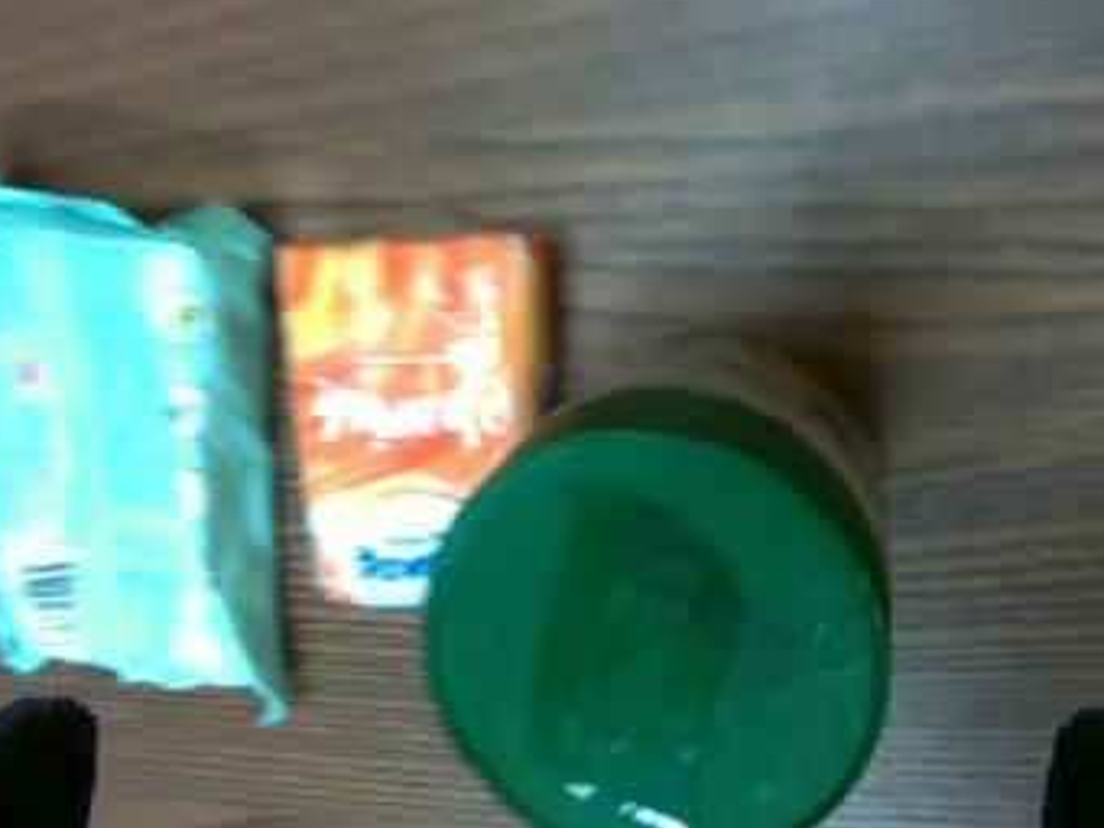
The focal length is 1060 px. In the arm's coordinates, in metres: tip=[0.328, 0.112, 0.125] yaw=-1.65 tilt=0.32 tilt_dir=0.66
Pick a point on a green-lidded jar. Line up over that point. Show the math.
Green-lidded jar: pixel (660, 573)
Spot straight below the gripper: (657, 564)
Error right in the image ≈ 0.001 m
Error up in the image ≈ -0.001 m
Image right, in the arm's axes = (cos(yaw), sin(yaw)) = (cos(-1.65), sin(-1.65)) = (-0.079, -0.997)
Image up, in the arm's axes = (-sin(yaw), cos(yaw)) = (0.997, -0.079)
Move = error right · image right + error up · image up = 0.001 · (-0.079, -0.997) + (-0.001) · (0.997, -0.079) = (-0.001, -0.001) m
Target = tip + move = (0.328, 0.112) + (-0.001, -0.001) = (0.327, 0.111) m
Distance to move = √((-0.001)² + (-0.001)²) = 0.001 m
Lined up to begin with (within 0.02 m)? 0.001 < 0.02, so yes
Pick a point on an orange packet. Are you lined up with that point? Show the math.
Orange packet: pixel (414, 313)
Spot straight below the gripper: (657, 564)
Error right in the image ≈ -0.056 m
Error up in the image ≈ 0.025 m
Image right, in the arm's axes = (cos(yaw), sin(yaw)) = (cos(-1.65), sin(-1.65)) = (-0.079, -0.997)
Image up, in the arm's axes = (-sin(yaw), cos(yaw)) = (0.997, -0.079)
Move = error right · image right + error up · image up = -0.056 · (-0.079, -0.997) + 0.025 · (0.997, -0.079) = (0.029, 0.054) m
Target = tip + move = (0.328, 0.112) + (0.029, 0.054) = (0.357, 0.166) m
Distance to move = √(0.029² + 0.054²) = 0.061 m
Lined up (within 0.02 m)? 0.061 ≥ 0.02, so no
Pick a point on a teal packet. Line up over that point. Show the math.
Teal packet: pixel (112, 313)
Spot straight below the gripper: (657, 564)
Error right in the image ≈ -0.122 m
Error up in the image ≈ 0.023 m
Image right, in the arm's axes = (cos(yaw), sin(yaw)) = (cos(-1.65), sin(-1.65)) = (-0.079, -0.997)
Image up, in the arm's axes = (-sin(yaw), cos(yaw)) = (0.997, -0.079)
Move = error right · image right + error up · image up = -0.122 · (-0.079, -0.997) + 0.023 · (0.997, -0.079) = (0.033, 0.120) m
Target = tip + move = (0.328, 0.112) + (0.033, 0.120) = (0.361, 0.232) m
Distance to move = √(0.033² + 0.120²) = 0.124 m
Lined up to begin with (within 0.02 m)? 0.124 ≥ 0.02, so no
